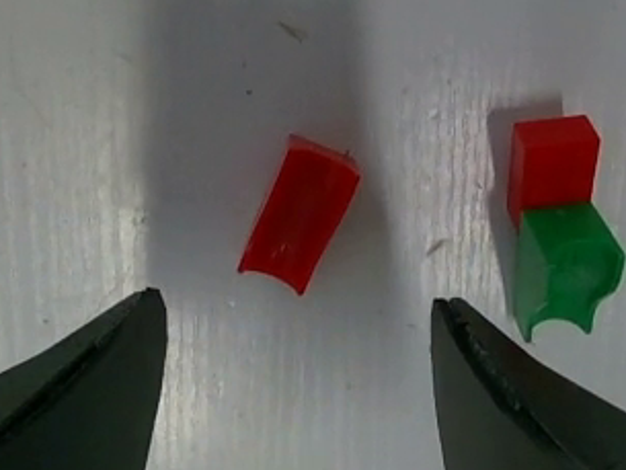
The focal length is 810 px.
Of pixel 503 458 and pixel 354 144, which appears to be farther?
pixel 354 144

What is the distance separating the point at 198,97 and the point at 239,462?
0.296 feet

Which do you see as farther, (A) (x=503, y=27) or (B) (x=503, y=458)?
(A) (x=503, y=27)

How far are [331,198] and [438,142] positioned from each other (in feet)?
0.097

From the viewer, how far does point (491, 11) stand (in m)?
0.171

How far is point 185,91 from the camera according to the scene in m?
0.175

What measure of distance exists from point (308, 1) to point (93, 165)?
0.060 m

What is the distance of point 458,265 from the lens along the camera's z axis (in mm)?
187

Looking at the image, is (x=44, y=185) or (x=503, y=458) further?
(x=44, y=185)

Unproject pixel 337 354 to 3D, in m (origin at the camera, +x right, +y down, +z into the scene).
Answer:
(0.006, 0.028, 0.193)

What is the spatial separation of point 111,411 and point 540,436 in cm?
6.3

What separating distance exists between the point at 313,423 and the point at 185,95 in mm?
84

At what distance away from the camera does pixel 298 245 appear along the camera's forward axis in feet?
0.574

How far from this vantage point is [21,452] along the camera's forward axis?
8.3cm

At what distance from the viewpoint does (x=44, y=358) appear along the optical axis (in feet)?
0.358

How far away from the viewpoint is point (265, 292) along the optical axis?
188 millimetres

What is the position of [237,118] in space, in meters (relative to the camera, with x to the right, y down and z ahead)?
(-0.017, -0.026, 0.177)

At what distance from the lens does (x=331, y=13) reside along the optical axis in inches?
6.73

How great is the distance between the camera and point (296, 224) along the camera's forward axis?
17.3cm

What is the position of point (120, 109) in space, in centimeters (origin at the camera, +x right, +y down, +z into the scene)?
(-4.2, -2.7, 17.6)

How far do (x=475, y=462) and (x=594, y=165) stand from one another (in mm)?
82
